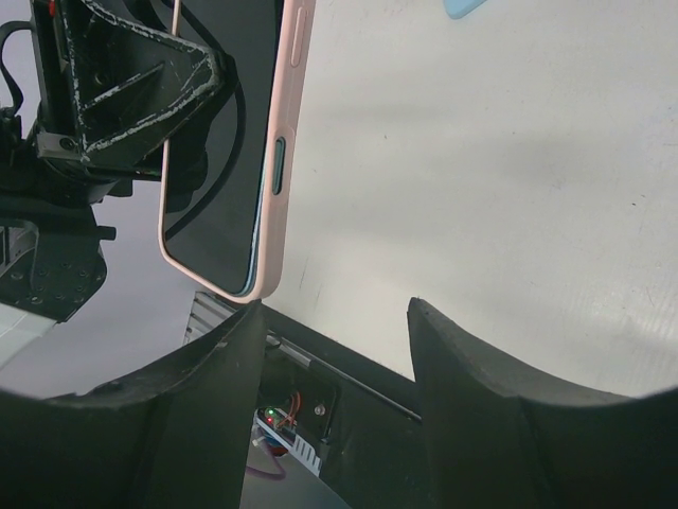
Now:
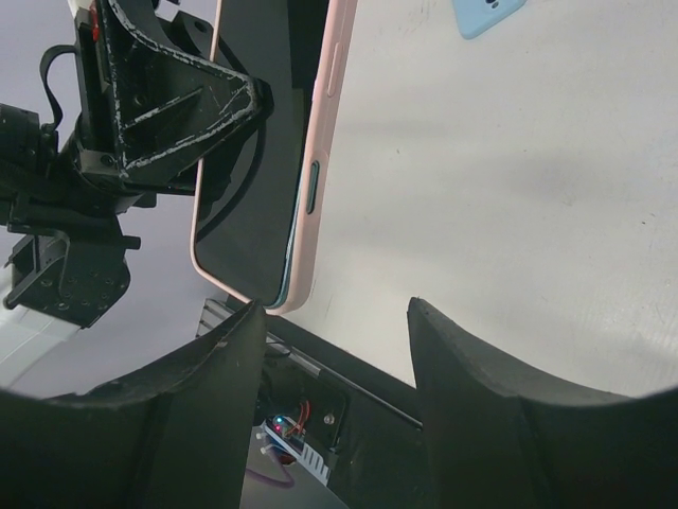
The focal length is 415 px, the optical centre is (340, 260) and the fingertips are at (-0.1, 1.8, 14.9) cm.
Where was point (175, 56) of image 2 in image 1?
[134, 30]
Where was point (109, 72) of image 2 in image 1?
[67, 49]
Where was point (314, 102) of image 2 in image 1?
[277, 73]
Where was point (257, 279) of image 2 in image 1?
[222, 266]
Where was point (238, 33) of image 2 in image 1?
[206, 5]
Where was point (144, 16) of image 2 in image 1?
out of view
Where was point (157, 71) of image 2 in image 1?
[119, 48]
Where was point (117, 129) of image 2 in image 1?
[76, 110]
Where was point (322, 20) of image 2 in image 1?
out of view
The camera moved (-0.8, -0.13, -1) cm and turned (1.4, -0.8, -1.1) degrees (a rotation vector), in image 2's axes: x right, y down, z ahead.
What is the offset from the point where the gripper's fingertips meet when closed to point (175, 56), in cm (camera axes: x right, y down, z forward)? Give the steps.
In image 1: (134, 30)
Lens distortion: small
Without the rotation = (134, 30) rotated by (-1.4, 0.8, 1.1) degrees = (148, 41)
Parallax in x = 148 − 175 = -27 px
Pixels from centre = 148 − 340 = -192 px
Depth = (focal length × move right − pixels from centre × move ahead) ÷ parallax = (415 × (-0.8) − (-192) × (-1)) ÷ (-27) = (-332 − 192) ÷ (-27) = -524 ÷ (-27) = 19.4 cm
Right of the camera = (x − centre x) × depth ÷ focal length = (175 − 340) × 19.4 ÷ 415 = -7.7 cm
Down from the camera = (y − centre y) × depth ÷ focal length = (56 − 260) × 19.4 ÷ 415 = -9.5 cm
From the fingertips = (right, down, depth) − fingertips = (-7.7, -9.5, 19.4) − (-0.1, 1.8, 14.9) = (-7.6, -11.3, 4.5) cm
Is that point where the fingertips would close? no
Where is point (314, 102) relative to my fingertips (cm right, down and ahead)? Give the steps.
In image 1: (277, 73)
Lens distortion: small
Without the rotation = (277, 73) rotated by (-1.4, 0.8, 1.1) degrees = (287, 84)
Parallax in x = 287 − 314 = -27 px
Pixels from centre = 287 − 340 = -53 px
Depth = (focal length × move right − pixels from centre × move ahead) ÷ parallax = (415 × (-0.8) − (-53) × (-1)) ÷ (-27) = (-332 − 53) ÷ (-27) = -385 ÷ (-27) = 14.3 cm
Right of the camera = (x − centre x) × depth ÷ focal length = (314 − 340) × 14.3 ÷ 415 = -0.9 cm
Down from the camera = (y − centre y) × depth ÷ focal length = (102 − 260) × 14.3 ÷ 415 = -5.4 cm
From the fingertips = (right, down, depth) − fingertips = (-0.9, -5.4, 14.3) − (-0.1, 1.8, 14.9) = (-0.8, -7.2, -0.6) cm
Is that point where the fingertips would close? no
